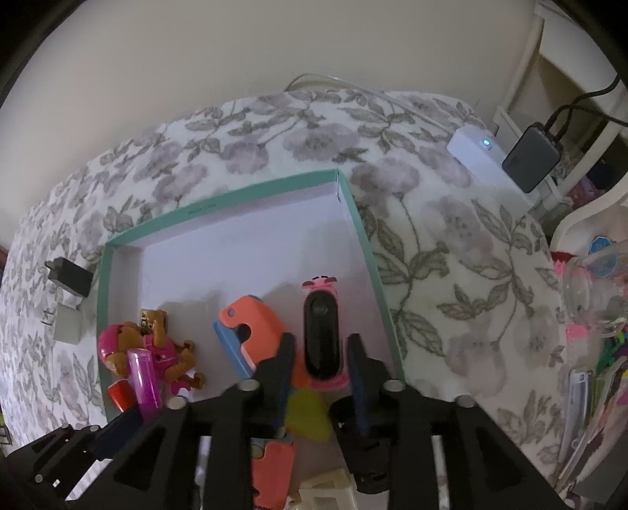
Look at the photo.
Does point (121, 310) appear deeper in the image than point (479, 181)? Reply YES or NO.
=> NO
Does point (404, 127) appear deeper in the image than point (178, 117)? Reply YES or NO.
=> NO
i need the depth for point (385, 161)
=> 21.4 cm
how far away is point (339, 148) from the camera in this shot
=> 22.1 cm
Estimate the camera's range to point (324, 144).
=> 22.4 cm
